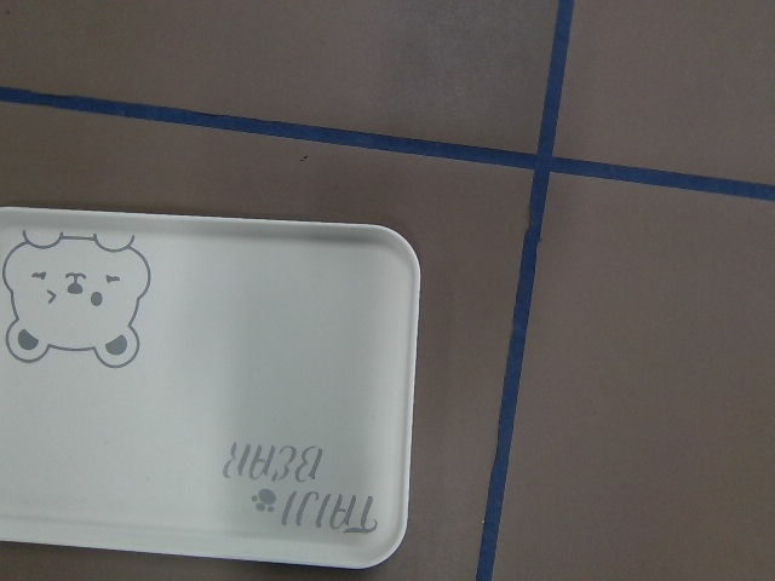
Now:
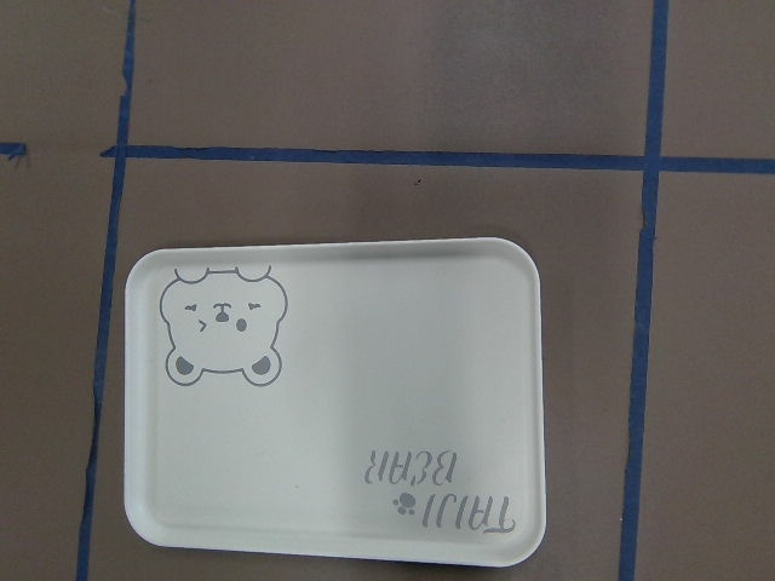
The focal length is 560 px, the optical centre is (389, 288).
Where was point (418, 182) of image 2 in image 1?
[304, 158]
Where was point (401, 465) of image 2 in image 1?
[263, 459]
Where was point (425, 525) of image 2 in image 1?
[284, 524]
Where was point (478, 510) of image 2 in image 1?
[341, 509]
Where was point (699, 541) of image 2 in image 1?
[556, 546]
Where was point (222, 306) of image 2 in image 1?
[75, 276]
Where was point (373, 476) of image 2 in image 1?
[232, 470]
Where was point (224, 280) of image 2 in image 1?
[80, 247]
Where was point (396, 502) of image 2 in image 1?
[255, 499]
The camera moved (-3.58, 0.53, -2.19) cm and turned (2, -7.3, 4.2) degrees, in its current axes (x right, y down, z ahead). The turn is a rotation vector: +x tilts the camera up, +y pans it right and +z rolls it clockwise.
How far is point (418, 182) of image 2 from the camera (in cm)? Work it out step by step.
Same point in image 1: (304, 158)
Lens distortion: small
Corrected for the turn = (304, 158) rotated by (-2, 7.3, -4.2) degrees = (368, 184)
Shift in x = 368 - 418 = -50 px
Pixels from centre = 368 - 389 = -21 px
Depth = (focal length * move right - pixels from centre * move ahead) / shift = (560 * (-3.58) - (-21) * (-2.19)) / (-50) = (-2004.8 - 45.99) / (-50) = -2050.79 / (-50) = 41.0 cm
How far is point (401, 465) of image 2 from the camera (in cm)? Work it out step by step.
Same point in image 1: (263, 459)
Lens distortion: small
Corrected for the turn = (263, 459) rotated by (-2, 7.3, -4.2) degrees = (349, 483)
Shift in x = 349 - 401 = -52 px
Pixels from centre = 349 - 389 = -40 px
Depth = (focal length * move right - pixels from centre * move ahead) / shift = (560 * (-3.58) - (-40) * (-2.19)) / (-52) = (-2004.8 - 87.6) / (-52) = -2092.4 / (-52) = 40.2 cm
